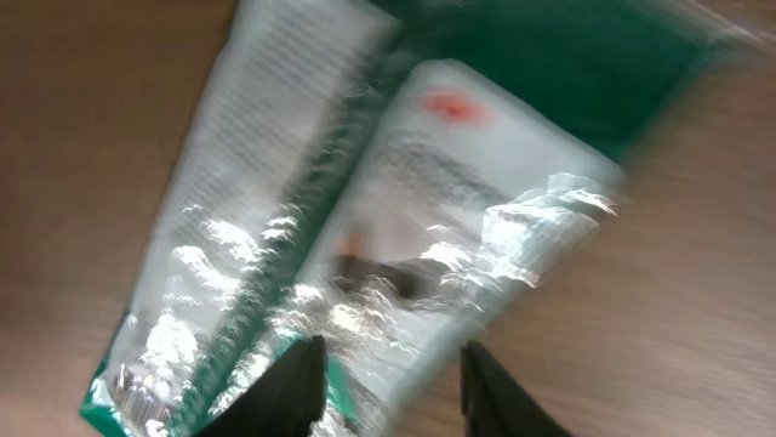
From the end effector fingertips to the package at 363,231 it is 6.7 centimetres.
